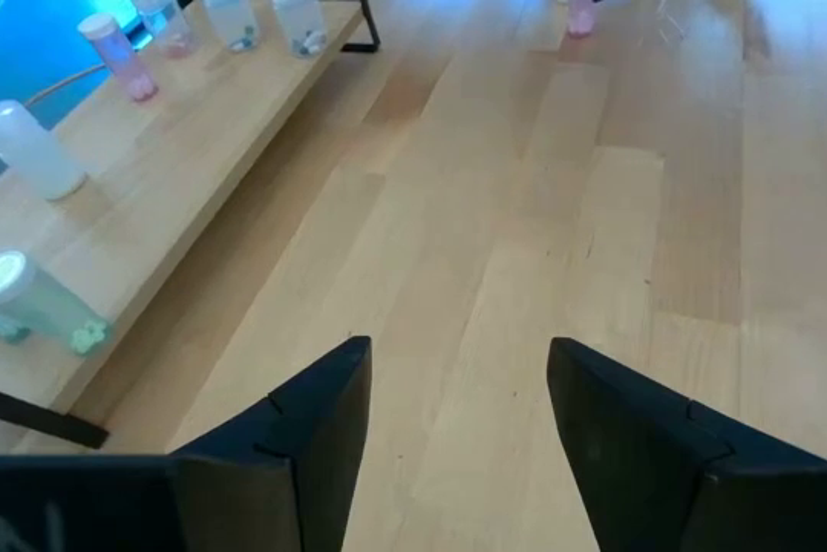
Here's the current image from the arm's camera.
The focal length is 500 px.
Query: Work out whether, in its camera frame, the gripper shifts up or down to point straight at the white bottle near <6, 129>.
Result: Up
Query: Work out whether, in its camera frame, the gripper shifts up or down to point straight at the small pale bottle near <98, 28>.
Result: Up
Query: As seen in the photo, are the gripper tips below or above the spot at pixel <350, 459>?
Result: Above
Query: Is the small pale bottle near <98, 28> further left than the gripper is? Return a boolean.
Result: True
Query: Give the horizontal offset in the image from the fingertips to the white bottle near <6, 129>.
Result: Left by 27.2cm
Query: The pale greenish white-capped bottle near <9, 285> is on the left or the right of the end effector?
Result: Left
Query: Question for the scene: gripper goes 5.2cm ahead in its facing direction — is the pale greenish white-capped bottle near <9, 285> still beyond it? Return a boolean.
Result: True
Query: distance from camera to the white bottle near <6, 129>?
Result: 31.3cm
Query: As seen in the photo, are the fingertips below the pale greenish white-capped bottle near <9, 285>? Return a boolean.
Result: True
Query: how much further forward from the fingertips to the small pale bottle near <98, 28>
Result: 30.0cm
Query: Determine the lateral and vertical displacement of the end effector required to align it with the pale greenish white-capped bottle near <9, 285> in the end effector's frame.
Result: Left by 19.2cm / down by 2.2cm
